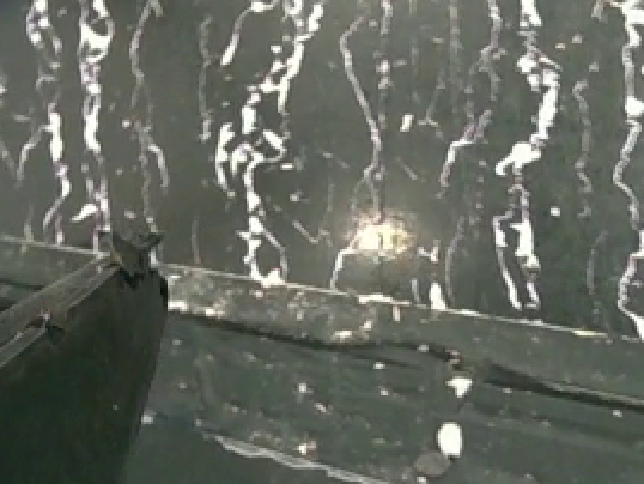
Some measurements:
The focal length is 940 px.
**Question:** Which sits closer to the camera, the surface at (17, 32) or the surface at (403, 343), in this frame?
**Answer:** The surface at (403, 343).

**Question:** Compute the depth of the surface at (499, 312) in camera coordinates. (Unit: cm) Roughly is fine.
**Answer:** 44 centimetres.

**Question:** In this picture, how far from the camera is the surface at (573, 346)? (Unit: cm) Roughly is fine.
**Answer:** 42 centimetres.

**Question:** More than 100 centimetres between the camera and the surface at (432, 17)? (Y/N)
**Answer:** N.

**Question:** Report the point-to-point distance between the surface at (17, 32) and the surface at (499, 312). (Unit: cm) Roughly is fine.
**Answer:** 37 centimetres.

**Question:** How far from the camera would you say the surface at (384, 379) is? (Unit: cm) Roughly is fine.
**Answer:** 49 centimetres.

